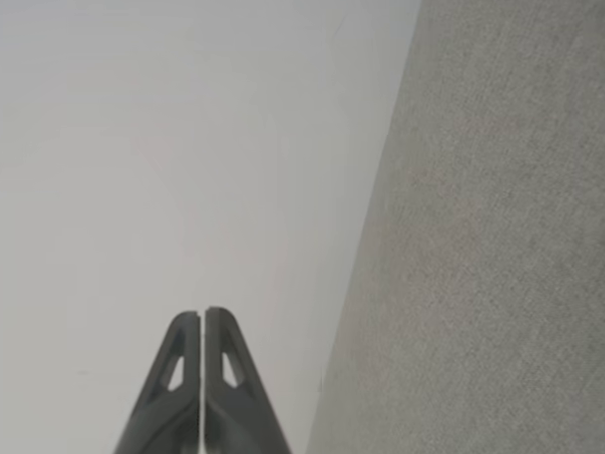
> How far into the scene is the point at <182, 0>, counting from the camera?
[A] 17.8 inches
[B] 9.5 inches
[A]
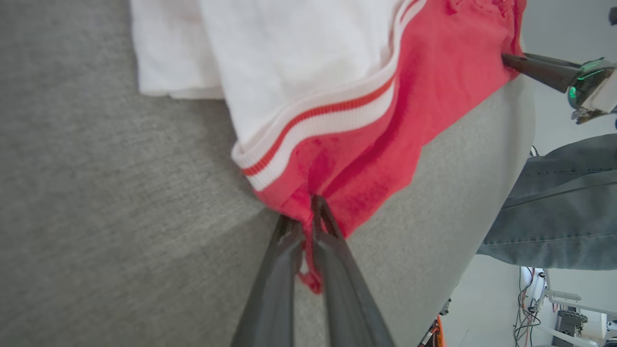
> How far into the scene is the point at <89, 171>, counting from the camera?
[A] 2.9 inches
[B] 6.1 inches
[A]
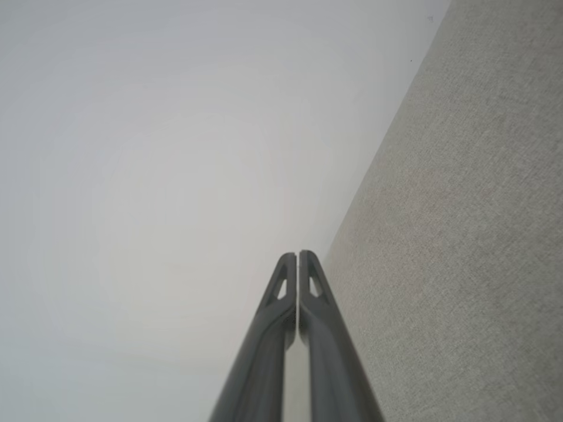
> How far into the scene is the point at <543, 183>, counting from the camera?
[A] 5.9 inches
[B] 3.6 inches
[A]
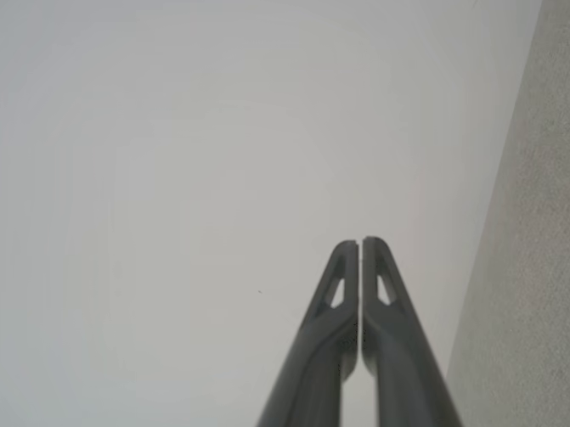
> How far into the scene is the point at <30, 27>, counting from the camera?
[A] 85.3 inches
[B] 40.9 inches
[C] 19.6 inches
[C]
